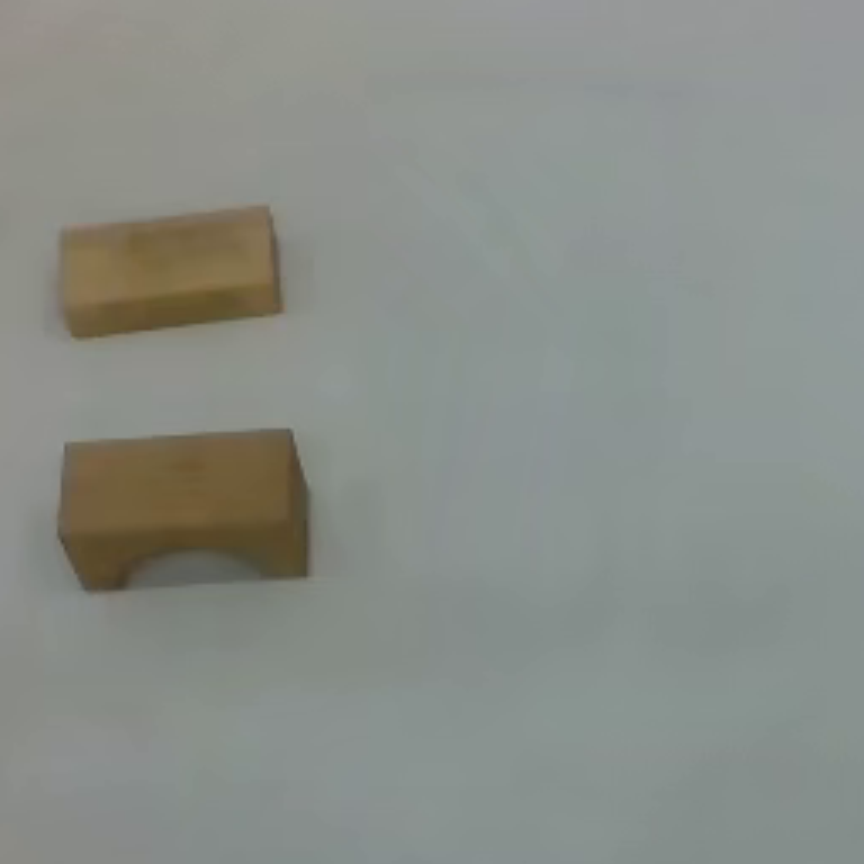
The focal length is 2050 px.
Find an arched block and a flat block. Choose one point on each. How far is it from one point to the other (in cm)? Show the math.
Arched block: pixel (183, 507), depth ≈ 53.5 cm
Flat block: pixel (170, 275), depth ≈ 59.1 cm
Difference in the image plane ≈ 7.4 cm
Depth difference = 59.1 − 53.5 = 5.6 cm
Distance = √(difference in the image plane² + depth difference²) = √(7.4² + 5.6²) = 9.3 cm
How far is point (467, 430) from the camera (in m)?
0.574
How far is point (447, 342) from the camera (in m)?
0.589
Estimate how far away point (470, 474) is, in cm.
56.7
